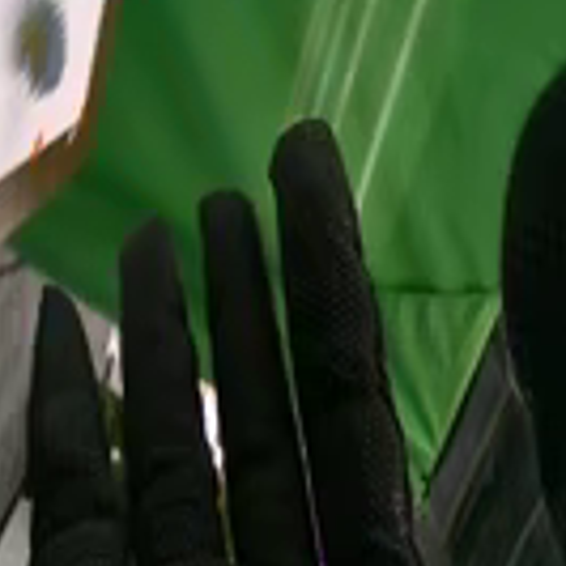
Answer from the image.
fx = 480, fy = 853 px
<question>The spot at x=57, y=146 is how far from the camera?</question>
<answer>1.3 ft</answer>
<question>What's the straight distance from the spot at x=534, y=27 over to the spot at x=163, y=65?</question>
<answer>3.4 ft</answer>
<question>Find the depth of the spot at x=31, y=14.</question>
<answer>0.9 ft</answer>
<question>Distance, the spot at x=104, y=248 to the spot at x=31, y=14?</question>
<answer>4.3 ft</answer>
